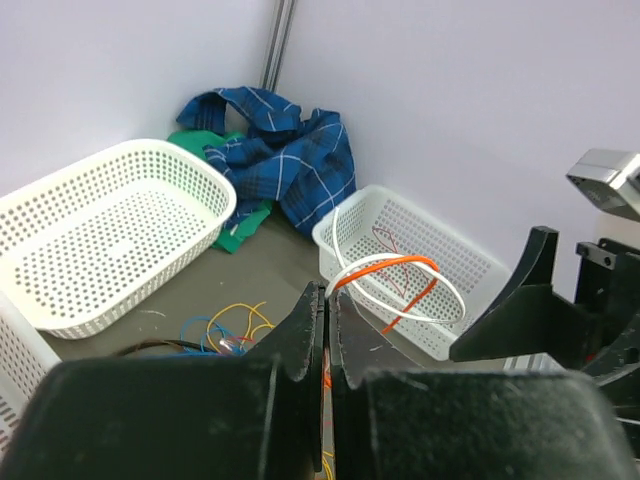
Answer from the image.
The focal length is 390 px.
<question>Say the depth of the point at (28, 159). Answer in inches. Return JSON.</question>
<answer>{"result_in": 21.7}</answer>
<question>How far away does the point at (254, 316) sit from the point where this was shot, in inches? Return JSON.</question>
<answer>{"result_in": 25.1}</answer>
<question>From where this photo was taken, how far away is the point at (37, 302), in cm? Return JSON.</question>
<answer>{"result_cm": 53.9}</answer>
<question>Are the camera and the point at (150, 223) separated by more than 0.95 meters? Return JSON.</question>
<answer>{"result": false}</answer>
